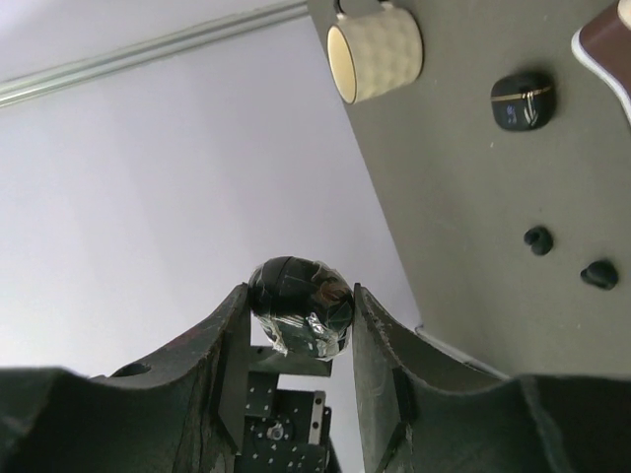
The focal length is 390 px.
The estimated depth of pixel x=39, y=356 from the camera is 0.740 m.
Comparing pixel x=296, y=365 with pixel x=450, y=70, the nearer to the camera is pixel x=296, y=365.
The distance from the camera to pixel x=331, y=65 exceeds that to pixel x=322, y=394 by 0.134 m.
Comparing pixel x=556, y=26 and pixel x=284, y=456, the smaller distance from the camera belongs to pixel x=556, y=26.
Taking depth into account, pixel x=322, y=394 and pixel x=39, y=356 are 0.674 m apart.
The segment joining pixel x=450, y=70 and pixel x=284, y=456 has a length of 0.396 m.
